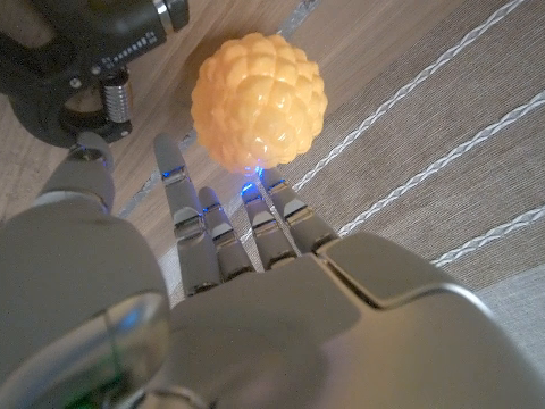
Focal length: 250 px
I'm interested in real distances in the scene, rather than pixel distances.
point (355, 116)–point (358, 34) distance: 16.4cm.
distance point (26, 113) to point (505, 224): 49.4cm.
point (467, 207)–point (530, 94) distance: 13.4cm.
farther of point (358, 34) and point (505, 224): Point (505, 224).
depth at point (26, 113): 11.2cm.
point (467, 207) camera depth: 38.4cm.
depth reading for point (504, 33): 35.9cm.
